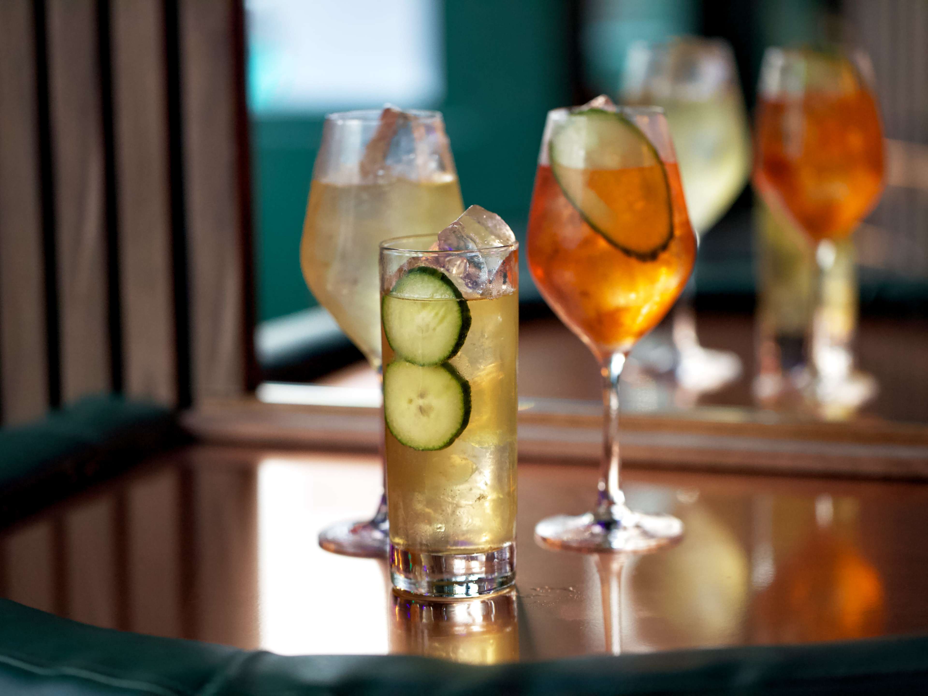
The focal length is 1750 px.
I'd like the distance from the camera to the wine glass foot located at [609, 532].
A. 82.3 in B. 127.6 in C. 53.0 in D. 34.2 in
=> D.
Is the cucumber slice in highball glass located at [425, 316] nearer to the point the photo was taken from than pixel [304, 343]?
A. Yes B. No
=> A.
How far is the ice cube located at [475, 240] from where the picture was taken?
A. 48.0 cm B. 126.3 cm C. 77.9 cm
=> C.
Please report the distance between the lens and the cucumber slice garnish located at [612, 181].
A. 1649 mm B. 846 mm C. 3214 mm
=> B.
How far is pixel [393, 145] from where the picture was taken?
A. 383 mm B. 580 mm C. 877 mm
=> C.
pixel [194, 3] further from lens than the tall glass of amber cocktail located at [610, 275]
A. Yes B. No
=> A.
